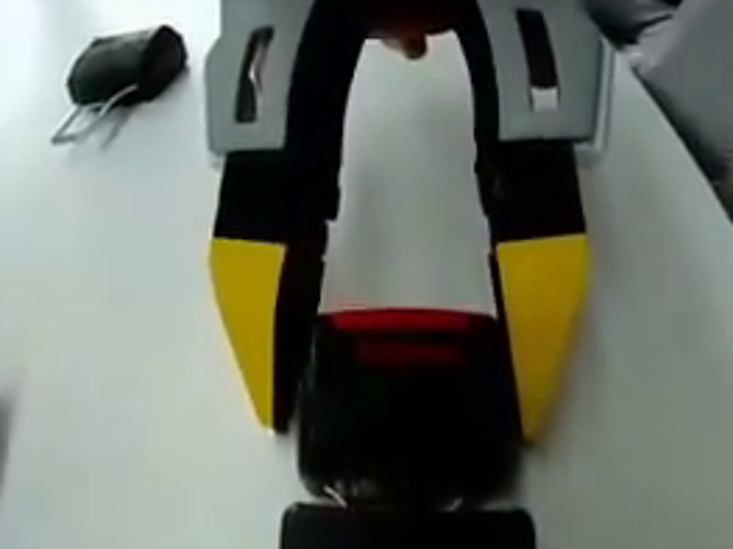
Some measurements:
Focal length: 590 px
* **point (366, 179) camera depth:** 21 centimetres.
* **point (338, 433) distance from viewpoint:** 13 centimetres.
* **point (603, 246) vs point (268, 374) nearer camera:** Point (268, 374).
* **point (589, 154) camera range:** 13 centimetres.
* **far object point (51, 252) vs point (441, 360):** Point (51, 252).
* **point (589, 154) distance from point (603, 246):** 7 centimetres.
